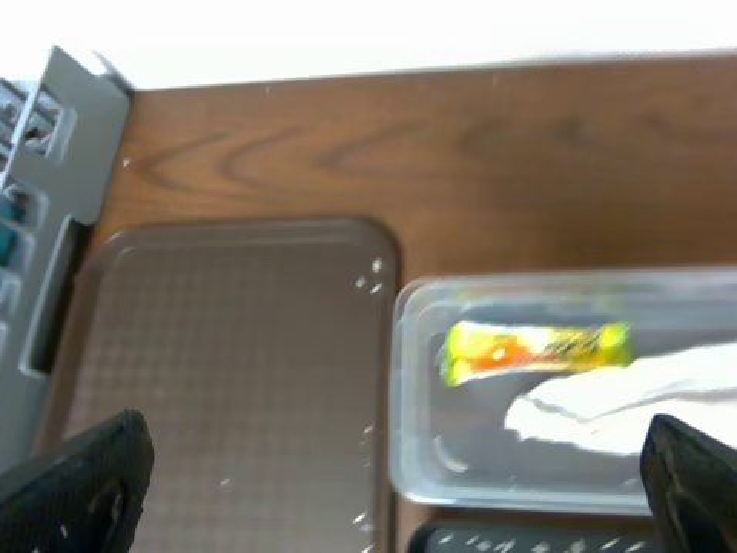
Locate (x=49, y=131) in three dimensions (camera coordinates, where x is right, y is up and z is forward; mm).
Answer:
(-290, 132, 463)

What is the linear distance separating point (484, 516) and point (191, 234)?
35.1 centimetres

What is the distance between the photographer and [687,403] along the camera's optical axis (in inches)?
13.42

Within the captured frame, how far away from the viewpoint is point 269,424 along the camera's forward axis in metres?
0.40

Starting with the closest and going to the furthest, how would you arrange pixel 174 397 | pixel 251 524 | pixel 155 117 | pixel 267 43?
pixel 251 524, pixel 174 397, pixel 267 43, pixel 155 117

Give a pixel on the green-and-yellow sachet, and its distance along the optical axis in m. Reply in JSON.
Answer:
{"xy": [536, 352], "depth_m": 0.358}

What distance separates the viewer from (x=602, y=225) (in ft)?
1.34

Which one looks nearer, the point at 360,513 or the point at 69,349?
the point at 360,513

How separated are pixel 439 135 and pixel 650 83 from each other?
0.20m

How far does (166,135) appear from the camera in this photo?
534 millimetres

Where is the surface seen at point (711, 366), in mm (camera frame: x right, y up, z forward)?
(248, -65, 347)

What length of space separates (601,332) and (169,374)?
1.155ft

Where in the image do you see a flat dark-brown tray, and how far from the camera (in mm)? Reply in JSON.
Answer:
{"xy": [224, 383], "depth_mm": 422}

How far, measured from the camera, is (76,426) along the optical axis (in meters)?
0.43

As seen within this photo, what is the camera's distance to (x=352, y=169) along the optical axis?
475 millimetres

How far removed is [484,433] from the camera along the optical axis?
36.7 centimetres

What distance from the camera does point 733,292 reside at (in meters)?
0.36

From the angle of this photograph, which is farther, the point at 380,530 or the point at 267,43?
the point at 267,43

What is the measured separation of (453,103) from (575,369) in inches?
10.79
